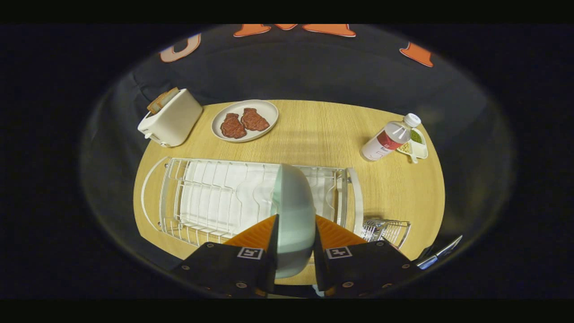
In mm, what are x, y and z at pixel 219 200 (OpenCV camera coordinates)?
(-163, 86, 300)

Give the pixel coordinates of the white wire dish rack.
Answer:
[215,197]

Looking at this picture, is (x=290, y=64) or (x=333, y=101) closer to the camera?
(x=290, y=64)

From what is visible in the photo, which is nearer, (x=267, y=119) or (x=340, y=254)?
(x=340, y=254)

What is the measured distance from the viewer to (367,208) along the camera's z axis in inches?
11.61

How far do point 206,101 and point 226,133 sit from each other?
0.28 meters

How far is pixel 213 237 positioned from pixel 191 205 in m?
0.11

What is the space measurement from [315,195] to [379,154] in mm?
175

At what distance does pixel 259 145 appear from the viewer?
0.35m

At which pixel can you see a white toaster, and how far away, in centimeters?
[172, 119], 27.7 centimeters

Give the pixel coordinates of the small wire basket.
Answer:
[385, 229]

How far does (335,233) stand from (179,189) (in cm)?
39.7

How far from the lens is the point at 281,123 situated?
380 mm

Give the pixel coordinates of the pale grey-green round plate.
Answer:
[293,211]

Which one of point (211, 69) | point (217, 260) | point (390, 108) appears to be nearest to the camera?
point (217, 260)

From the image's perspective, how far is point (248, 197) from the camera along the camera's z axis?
0.993 feet

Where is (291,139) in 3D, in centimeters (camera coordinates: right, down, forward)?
(0.1, -7.9, 35.9)

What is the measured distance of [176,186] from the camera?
31.4 centimetres

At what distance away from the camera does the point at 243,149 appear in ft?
1.15

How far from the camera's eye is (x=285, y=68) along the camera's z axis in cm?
34.8

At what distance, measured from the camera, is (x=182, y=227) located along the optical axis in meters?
0.28
